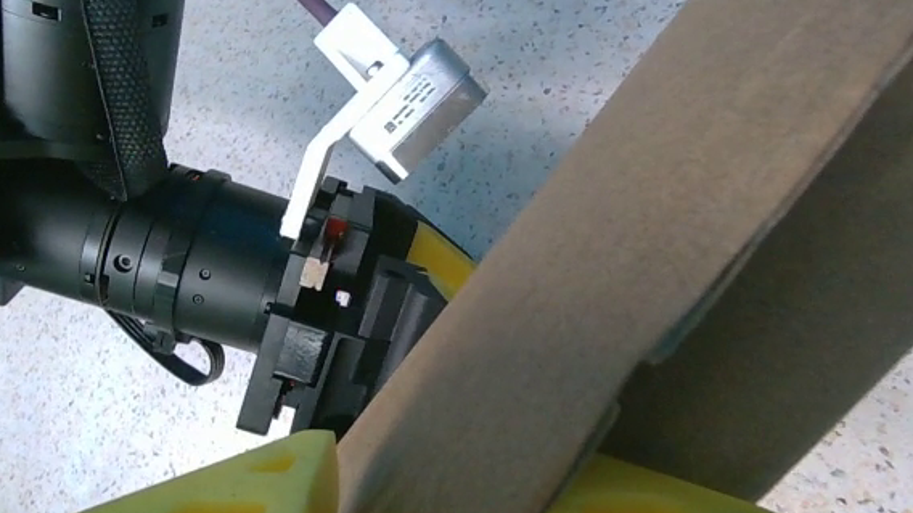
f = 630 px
left-right and up-down from the tool axis to the cardboard at (796,32) = 0.036 metres to the right and 0.062 metres up
